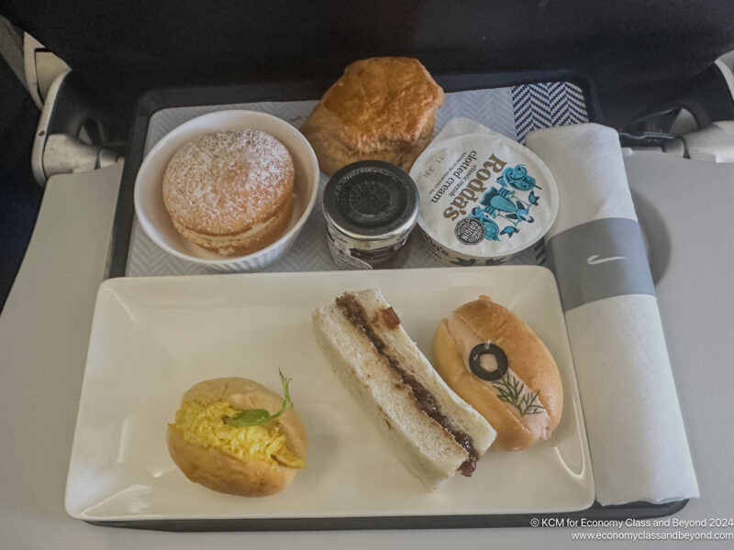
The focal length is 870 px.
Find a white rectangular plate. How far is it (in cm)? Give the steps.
Position in the image: (338, 427)
Edge pixels: (84, 390), (580, 405)
Apparent size = √((580 − 84)² + (405 − 390)²) = 496 px
True size ≈ 22.4 cm
Distance from the camera = focal length × true size ÷ apparent size = 870 × 22.4 ÷ 496 = 39.3 cm
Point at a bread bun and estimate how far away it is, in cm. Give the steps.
Position in the image: (519, 369)
Edge pixels: (455, 311), (549, 435)
Apparent size = √((549 − 455)² + (435 − 311)²) = 156 px
True size ≈ 6.7 cm
Distance from the camera = focal length × true size ÷ apparent size = 870 × 6.7 ÷ 156 = 37.4 cm
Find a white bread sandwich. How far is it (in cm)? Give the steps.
Position in the image: (401, 389)
Edge pixels: (333, 304), (469, 475)
Apparent size = √((469 − 333)² + (475 − 304)²) = 218 px
True size ≈ 9.4 cm
Distance from the camera = focal length × true size ÷ apparent size = 870 × 9.4 ÷ 218 = 37.5 cm
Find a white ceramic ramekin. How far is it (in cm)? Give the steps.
Position in the image: (193, 130)
Edge pixels: (136, 211), (317, 163)
Apparent size = √((317 − 136)² + (211 − 163)²) = 187 px
True size ≈ 8.9 cm
Distance from the camera = focal length × true size ÷ apparent size = 870 × 8.9 ÷ 187 = 41.4 cm
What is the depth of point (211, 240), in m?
0.40
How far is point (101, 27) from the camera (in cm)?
44.6
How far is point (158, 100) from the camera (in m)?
0.47
